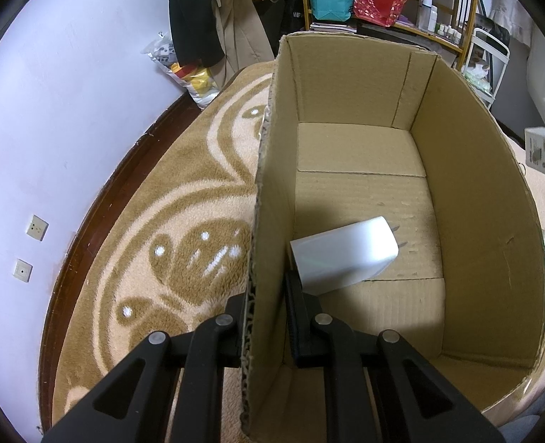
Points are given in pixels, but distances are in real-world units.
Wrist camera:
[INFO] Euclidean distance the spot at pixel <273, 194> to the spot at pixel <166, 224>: 165 mm
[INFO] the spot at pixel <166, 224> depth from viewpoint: 212 mm
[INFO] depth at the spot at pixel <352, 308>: 145 mm
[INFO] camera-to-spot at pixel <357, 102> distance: 182 mm
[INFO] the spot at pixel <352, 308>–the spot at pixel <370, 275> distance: 30 mm
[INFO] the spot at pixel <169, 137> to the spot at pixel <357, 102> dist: 1002 mm
